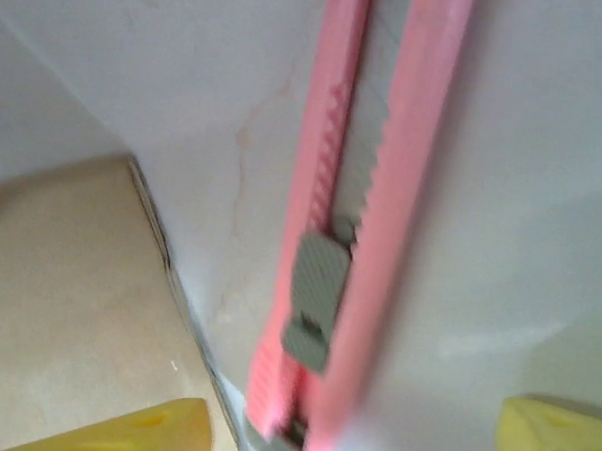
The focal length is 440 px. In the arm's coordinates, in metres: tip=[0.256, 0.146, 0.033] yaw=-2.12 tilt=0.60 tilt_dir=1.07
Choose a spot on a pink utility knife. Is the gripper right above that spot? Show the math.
Pink utility knife: at (342, 251)
Spot straight below the gripper: (405, 363)
Offset right in the picture ≈ -0.010 m
Offset up in the picture ≈ 0.032 m
Picture right, in the arm's axes = (cos(yaw), sin(yaw)) = (cos(-2.12), sin(-2.12)) = (-0.522, -0.853)
Picture up, in the arm's axes = (-sin(yaw), cos(yaw)) = (0.853, -0.522)
Move = offset right * picture right + offset up * picture up = -0.010 * (-0.522, -0.853) + 0.032 * (0.853, -0.522) = (0.033, -0.008) m
New position = tip + move = (0.256, 0.146) + (0.033, -0.008) = (0.289, 0.138) m
Length of the move = sqrt(0.033^2 + (-0.008)^2) = 0.034 m
Lined up (within 0.02 m)? 0.034 >= 0.02, so no
